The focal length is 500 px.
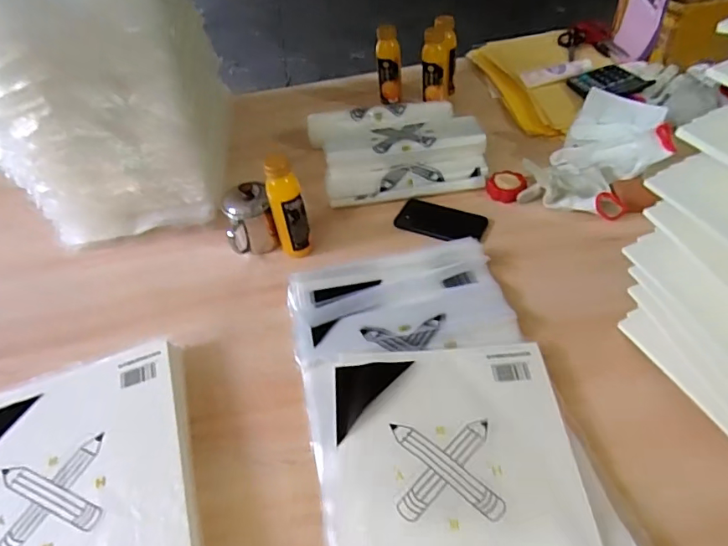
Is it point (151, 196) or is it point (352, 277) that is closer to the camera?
point (352, 277)

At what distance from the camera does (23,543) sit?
0.509m

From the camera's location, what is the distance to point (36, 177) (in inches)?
30.97

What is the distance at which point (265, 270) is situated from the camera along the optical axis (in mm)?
820

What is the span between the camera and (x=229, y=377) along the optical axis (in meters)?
0.676

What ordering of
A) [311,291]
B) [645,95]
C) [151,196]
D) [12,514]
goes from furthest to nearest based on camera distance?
1. [645,95]
2. [151,196]
3. [311,291]
4. [12,514]

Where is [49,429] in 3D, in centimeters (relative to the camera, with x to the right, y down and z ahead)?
(-37.5, 18.6, 59.7)

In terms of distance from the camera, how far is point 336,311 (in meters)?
0.715

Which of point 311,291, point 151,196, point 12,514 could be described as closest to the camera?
point 12,514

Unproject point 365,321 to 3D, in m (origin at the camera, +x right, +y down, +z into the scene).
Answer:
(0.002, 0.067, 0.699)

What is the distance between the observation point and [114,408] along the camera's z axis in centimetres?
60.7

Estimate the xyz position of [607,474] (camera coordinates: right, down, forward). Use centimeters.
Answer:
(26.7, 22.0, 54.7)

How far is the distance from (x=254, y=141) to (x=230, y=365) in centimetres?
58.5

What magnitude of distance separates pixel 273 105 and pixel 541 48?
63.7cm

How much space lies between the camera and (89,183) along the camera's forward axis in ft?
2.732

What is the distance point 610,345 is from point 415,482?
0.329 meters

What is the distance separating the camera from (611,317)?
0.686 metres

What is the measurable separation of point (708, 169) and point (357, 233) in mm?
512

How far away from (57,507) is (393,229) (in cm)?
58.6

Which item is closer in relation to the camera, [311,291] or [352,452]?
[352,452]

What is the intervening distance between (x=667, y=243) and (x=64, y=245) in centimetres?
90.6

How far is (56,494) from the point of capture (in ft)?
1.786

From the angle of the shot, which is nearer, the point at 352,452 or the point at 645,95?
the point at 352,452
